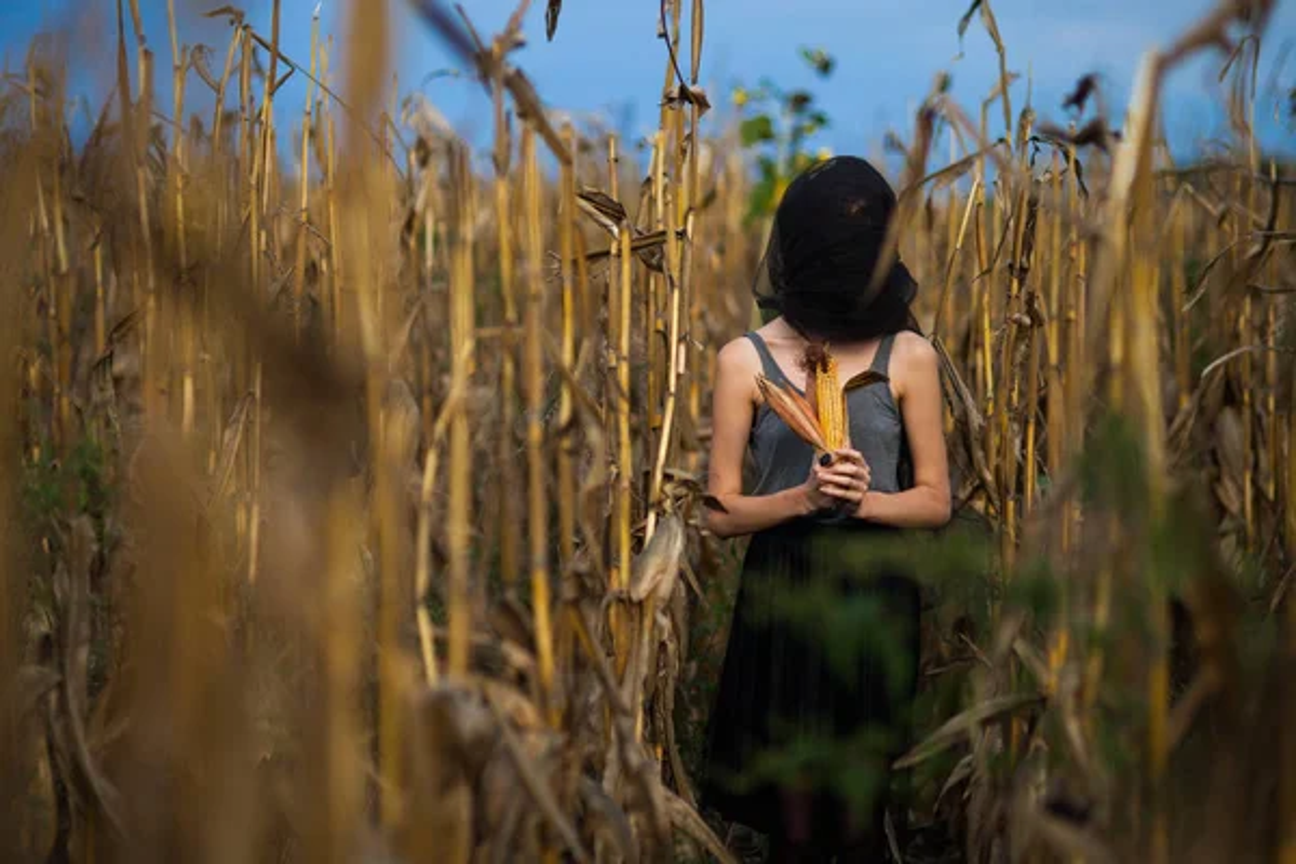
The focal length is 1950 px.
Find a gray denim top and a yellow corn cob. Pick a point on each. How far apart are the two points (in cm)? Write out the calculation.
Gray denim top: pixel (865, 430), depth ≈ 344.5 cm
Yellow corn cob: pixel (830, 405), depth ≈ 331.8 cm
Gap in the image plane ≈ 8.5 cm
Depth gap = 344.5 - 331.8 = 12.7 cm
Straight-line distance = √(gap in the image plane² + depth gap²) = √(8.5² + 12.7²) = 15.3 cm
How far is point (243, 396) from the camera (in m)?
3.112
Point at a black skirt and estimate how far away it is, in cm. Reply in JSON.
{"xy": [815, 675], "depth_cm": 339.4}
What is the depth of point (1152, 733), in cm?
234.5
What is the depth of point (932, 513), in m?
3.387
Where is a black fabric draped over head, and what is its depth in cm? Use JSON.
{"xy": [834, 255], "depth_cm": 340.3}
